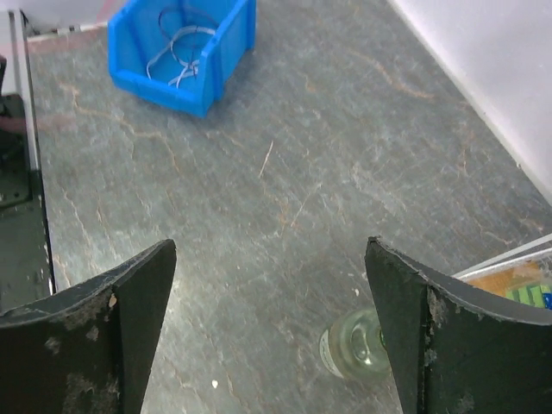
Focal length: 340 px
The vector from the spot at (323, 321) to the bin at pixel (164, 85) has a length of 39.4 cm.
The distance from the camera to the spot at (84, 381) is 7.8 cm.
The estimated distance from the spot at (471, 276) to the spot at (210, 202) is 33.9 cm.
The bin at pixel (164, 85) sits 48.9 cm from the camera.
